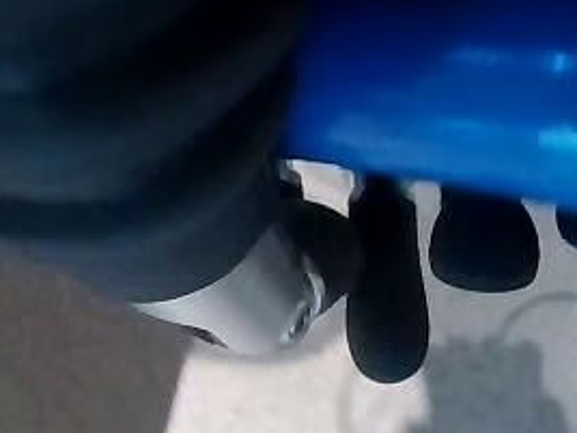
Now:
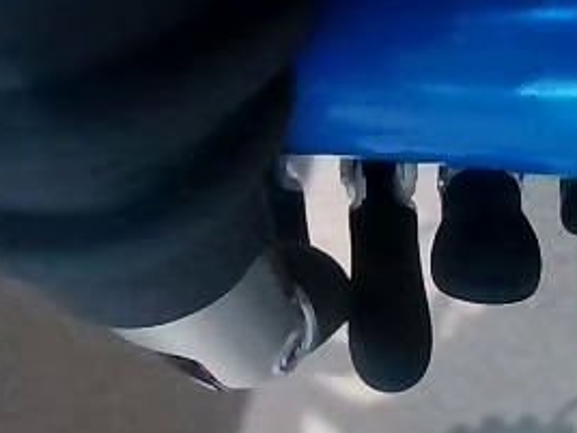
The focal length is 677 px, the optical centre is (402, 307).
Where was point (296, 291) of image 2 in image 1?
on the gripper
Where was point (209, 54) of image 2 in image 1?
on the gripper
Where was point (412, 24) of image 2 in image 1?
moved
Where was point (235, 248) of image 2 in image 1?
on the gripper
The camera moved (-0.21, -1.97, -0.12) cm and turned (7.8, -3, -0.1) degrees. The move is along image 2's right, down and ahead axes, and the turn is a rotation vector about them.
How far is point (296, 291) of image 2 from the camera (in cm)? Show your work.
In image 1: it moves with the camera, so can't triangulate
Depth by eye ~ 11.6 cm
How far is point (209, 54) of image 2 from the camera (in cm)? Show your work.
In image 1: it moves with the camera, so can't triangulate
Depth by eye ~ 6.3 cm
